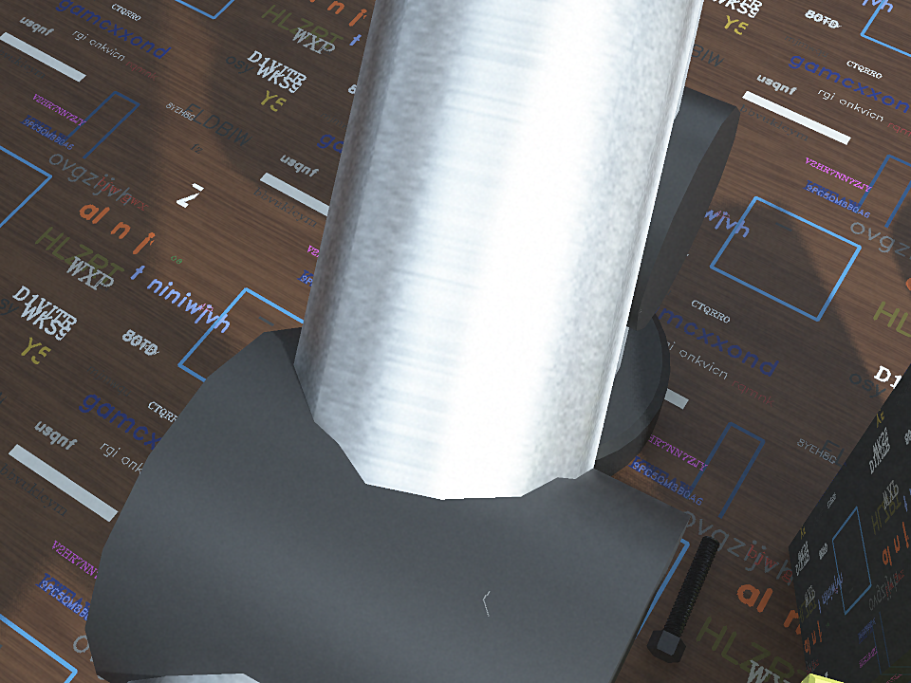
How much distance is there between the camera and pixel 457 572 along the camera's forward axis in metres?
0.20

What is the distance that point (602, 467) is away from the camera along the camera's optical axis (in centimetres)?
50.5

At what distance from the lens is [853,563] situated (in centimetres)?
42.2

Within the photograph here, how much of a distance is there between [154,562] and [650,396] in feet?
1.08

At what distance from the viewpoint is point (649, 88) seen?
21.4 centimetres

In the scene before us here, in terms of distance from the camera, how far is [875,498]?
399mm

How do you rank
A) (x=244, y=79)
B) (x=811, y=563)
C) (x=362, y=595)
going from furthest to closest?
(x=244, y=79), (x=811, y=563), (x=362, y=595)

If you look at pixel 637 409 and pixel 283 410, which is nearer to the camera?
pixel 283 410

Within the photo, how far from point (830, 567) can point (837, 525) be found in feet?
0.06

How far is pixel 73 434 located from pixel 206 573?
0.36 metres

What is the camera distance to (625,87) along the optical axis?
210mm

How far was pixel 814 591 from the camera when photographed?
469mm

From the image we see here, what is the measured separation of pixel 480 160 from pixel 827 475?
0.37 m

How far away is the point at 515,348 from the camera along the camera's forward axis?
0.21m

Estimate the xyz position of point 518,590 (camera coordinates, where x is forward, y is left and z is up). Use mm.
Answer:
(196, -10, -41)

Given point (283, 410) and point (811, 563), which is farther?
point (811, 563)

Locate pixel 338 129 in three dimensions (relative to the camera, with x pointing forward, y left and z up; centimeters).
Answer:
(62.6, 6.2, 11.2)

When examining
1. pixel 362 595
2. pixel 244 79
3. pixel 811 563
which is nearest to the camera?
pixel 362 595

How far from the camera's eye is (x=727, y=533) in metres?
0.51

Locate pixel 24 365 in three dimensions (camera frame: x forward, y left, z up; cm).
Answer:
(55.5, 20.2, -1.1)

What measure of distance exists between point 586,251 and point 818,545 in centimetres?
29.6

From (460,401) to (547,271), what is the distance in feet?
0.09
